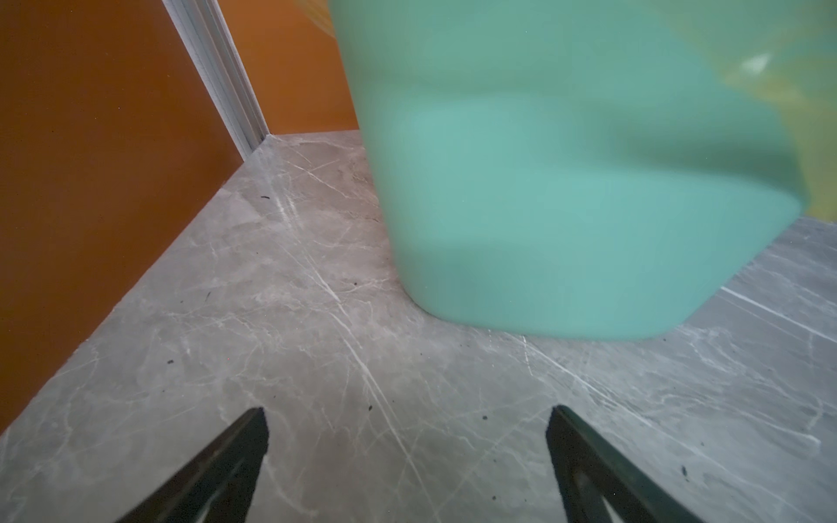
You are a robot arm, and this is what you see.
In camera coordinates, the green bag-lined bin at 565,181 has a depth of 98 millimetres.
Aligning the fingers with the green bag-lined bin at 565,181, as seen in the wrist camera, takes a vertical move of 64 millimetres up.
